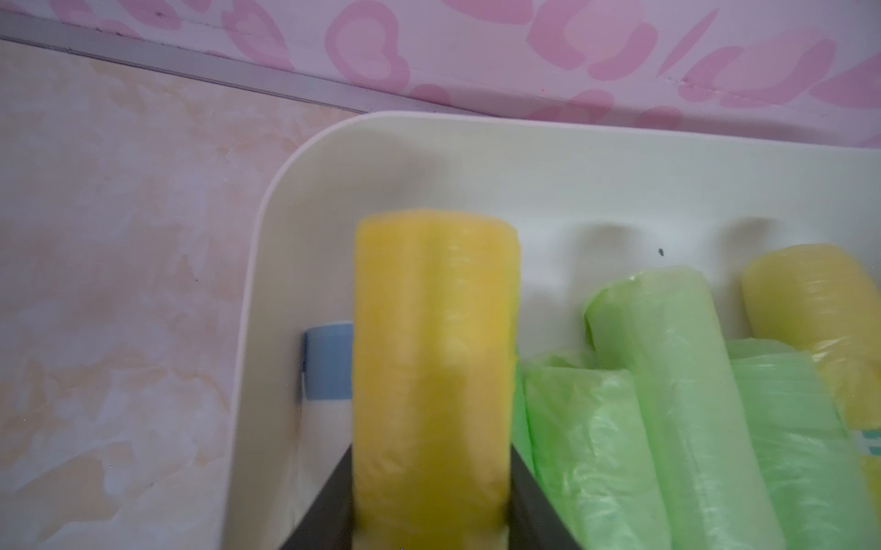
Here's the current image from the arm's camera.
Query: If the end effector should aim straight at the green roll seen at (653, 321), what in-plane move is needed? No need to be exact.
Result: 105 mm right; 4 mm up
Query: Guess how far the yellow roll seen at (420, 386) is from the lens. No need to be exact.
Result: 62 mm
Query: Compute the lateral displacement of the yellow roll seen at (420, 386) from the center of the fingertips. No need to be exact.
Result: 2 mm left
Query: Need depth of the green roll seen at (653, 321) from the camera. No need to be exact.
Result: 145 mm
